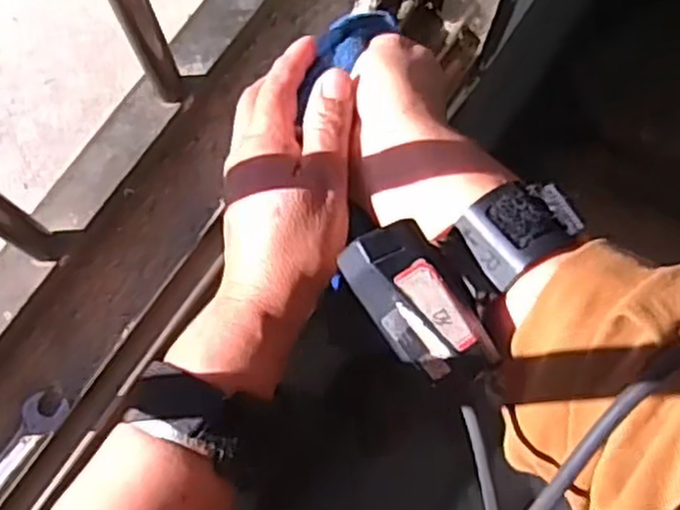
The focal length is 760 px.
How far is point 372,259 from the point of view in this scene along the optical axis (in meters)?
0.294

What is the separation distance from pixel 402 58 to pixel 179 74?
167mm

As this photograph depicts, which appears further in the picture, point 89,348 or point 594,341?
point 89,348

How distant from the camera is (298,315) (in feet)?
1.106

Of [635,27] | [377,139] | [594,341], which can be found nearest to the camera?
[594,341]

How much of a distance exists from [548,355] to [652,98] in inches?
45.66

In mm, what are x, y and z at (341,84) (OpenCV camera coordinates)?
(1, -79, 354)

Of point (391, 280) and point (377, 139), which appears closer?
point (391, 280)

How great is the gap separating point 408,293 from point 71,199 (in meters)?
0.252

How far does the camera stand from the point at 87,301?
1.532 ft

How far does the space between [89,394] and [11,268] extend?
0.087m

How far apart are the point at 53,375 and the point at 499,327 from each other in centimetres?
28.4

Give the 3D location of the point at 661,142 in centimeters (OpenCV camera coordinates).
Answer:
(55.3, -19.4, 131.3)

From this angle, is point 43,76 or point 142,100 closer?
point 142,100

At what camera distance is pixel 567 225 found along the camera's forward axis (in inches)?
12.02

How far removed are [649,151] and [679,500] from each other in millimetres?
1185

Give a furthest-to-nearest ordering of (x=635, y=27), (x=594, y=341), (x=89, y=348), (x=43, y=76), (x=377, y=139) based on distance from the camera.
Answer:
(x=43, y=76), (x=635, y=27), (x=89, y=348), (x=377, y=139), (x=594, y=341)

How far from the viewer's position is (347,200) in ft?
1.157

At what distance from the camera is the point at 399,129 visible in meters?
0.342

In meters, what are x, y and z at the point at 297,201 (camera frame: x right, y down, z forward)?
(-0.019, -0.024, 0.334)

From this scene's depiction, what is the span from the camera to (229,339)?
322 mm

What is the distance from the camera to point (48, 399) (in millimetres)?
450

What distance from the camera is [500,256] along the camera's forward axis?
1.000 feet
